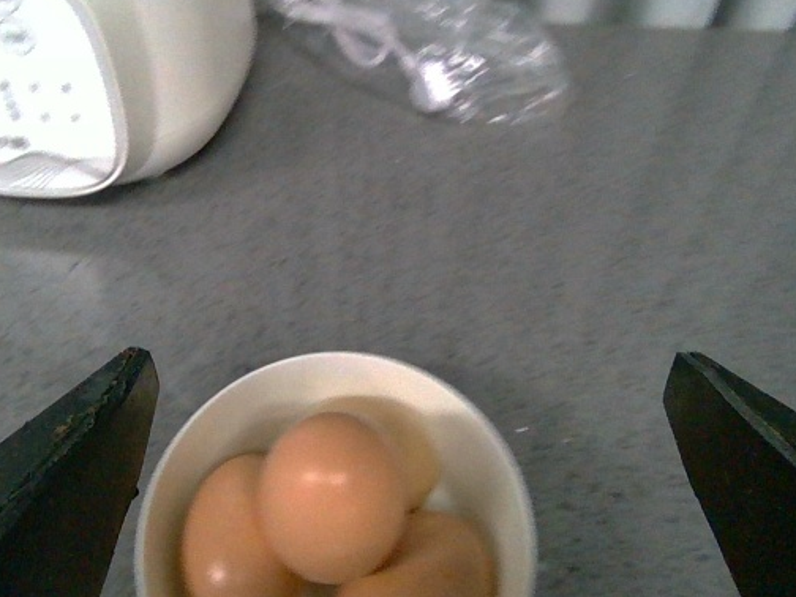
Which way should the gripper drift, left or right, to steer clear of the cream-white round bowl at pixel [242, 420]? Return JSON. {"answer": "right"}
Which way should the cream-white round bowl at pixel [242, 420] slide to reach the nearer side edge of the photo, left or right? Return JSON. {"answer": "left"}
